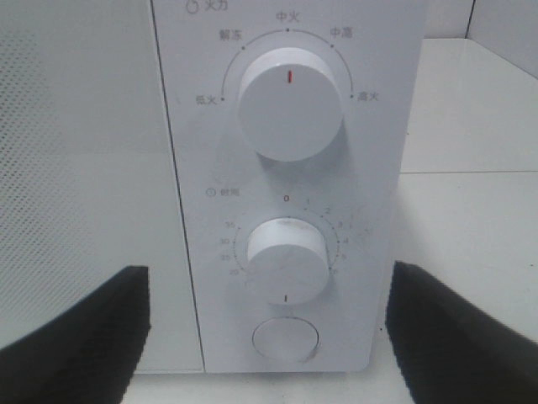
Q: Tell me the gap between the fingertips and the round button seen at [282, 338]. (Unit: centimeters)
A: My estimate: 12.0 centimeters.
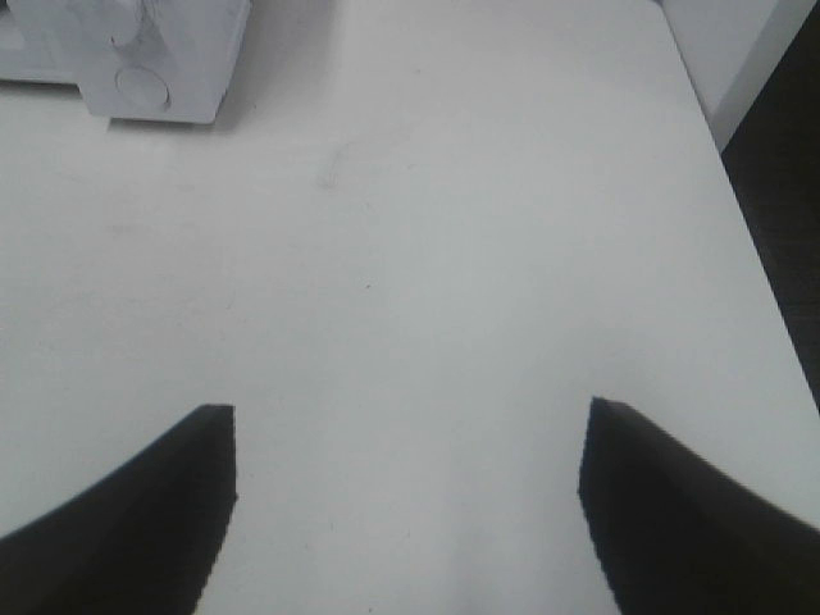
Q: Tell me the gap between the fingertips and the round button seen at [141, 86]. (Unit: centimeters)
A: My estimate: 42.3 centimeters.
